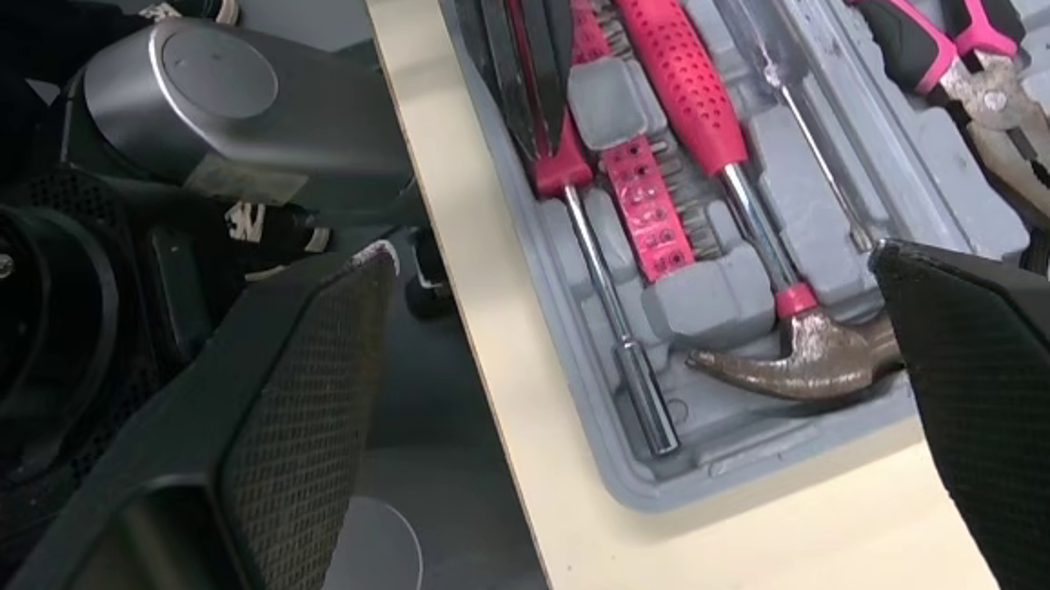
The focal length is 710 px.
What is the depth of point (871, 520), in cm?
20.4
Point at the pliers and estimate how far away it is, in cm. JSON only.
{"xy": [967, 71], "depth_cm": 23.3}
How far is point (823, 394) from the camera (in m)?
0.204
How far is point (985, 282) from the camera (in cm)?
7.5
